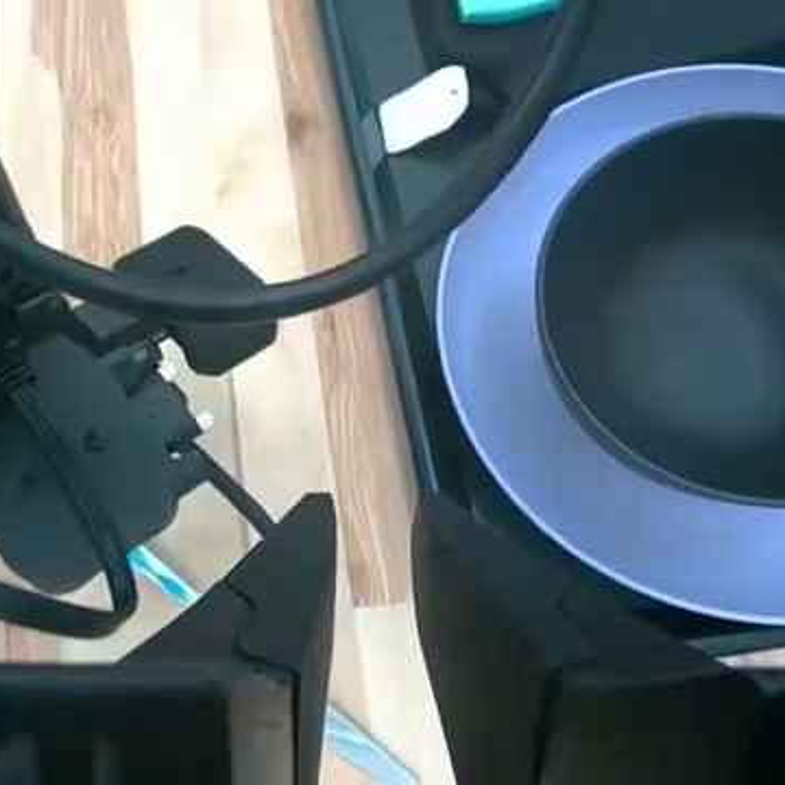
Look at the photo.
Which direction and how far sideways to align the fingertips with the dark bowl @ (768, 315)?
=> right: 186 mm
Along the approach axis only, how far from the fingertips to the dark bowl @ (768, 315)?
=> about 196 mm
